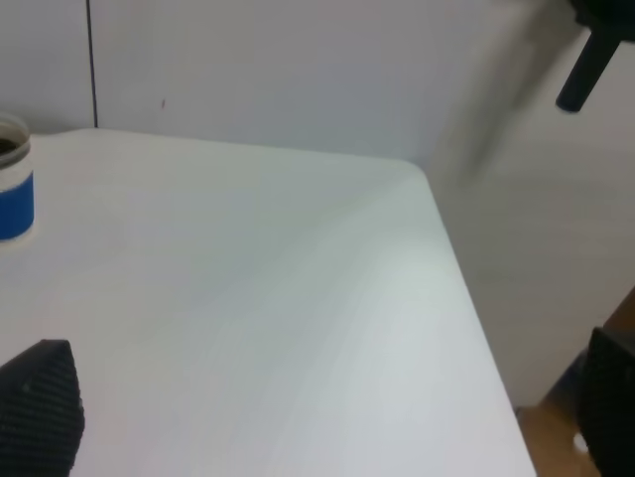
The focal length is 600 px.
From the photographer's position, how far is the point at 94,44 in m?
0.605

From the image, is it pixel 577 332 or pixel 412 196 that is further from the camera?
pixel 577 332

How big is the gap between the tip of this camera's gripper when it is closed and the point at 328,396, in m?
0.337

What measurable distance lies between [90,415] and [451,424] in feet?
0.841

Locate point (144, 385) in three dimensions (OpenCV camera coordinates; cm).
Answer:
(-11.7, 9.7, 41.1)

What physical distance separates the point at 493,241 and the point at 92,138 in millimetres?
545

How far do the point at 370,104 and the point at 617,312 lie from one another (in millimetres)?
585

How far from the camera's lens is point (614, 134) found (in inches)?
28.79

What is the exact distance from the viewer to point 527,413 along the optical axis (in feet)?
4.391

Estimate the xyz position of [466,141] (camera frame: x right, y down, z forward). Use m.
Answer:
(0.183, -0.122, 0.725)

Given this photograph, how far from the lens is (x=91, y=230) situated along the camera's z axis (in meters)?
0.515

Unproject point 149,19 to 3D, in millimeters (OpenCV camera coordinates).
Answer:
(-163, -219, 593)

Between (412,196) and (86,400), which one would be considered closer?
(86,400)

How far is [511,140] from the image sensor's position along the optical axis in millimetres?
728

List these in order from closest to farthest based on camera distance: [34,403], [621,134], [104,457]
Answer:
[34,403], [104,457], [621,134]

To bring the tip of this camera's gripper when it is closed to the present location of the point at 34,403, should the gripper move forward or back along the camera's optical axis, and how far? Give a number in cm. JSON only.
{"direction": "back", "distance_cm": 2.0}

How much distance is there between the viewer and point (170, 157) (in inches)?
25.07

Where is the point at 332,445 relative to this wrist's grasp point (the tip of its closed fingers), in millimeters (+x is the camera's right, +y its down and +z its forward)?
(8, 110, 297)

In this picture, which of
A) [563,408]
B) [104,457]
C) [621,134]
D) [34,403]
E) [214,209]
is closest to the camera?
[34,403]

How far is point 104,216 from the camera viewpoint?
21.07 inches

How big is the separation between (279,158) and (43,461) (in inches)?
23.22

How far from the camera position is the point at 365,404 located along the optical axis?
44.8 cm

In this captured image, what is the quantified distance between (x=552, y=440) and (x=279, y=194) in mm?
1004

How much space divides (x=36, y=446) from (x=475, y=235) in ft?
2.588

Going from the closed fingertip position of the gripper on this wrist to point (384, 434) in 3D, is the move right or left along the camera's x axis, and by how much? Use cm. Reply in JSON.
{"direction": "right", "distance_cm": 4.5}

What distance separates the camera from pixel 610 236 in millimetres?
856
